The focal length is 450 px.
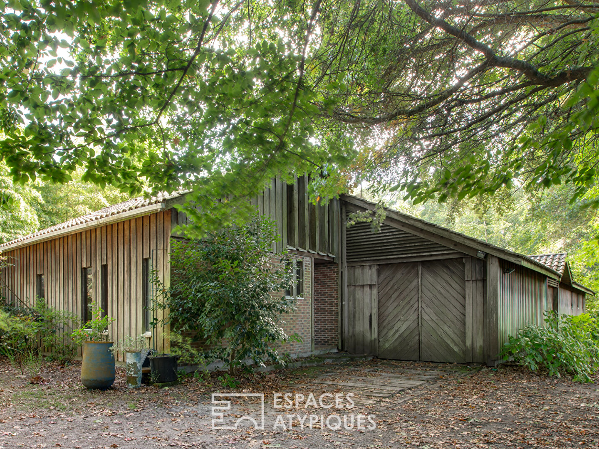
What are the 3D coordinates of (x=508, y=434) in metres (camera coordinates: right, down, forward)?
(2.57, 2.59, 5.62)

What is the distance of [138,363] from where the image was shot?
26.5 ft

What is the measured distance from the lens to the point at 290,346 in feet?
38.3

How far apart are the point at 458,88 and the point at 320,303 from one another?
30.6ft

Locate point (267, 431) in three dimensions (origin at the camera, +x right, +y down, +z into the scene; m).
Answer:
(-0.39, 2.57, 5.62)

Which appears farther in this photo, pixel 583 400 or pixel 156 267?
pixel 156 267

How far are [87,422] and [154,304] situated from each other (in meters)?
3.21

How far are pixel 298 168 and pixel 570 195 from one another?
17.3 m

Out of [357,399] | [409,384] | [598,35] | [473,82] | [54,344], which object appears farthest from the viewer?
[54,344]

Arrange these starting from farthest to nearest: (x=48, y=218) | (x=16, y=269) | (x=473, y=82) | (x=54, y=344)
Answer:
(x=48, y=218), (x=16, y=269), (x=54, y=344), (x=473, y=82)

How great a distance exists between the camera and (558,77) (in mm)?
5096

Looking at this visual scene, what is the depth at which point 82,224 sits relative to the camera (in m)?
10.3

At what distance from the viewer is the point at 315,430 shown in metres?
5.70

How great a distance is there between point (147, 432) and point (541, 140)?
638 cm

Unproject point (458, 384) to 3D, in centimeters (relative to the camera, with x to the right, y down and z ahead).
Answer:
(315, 316, 901)

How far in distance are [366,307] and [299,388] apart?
563cm

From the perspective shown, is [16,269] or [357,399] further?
[16,269]

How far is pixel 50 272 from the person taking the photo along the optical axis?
12523mm

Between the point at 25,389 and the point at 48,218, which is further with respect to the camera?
the point at 48,218

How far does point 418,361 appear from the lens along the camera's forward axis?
495 inches

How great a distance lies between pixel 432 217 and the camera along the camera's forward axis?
43.1m

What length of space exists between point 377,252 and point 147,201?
7.05 m

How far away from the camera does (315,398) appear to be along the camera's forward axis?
24.7 ft
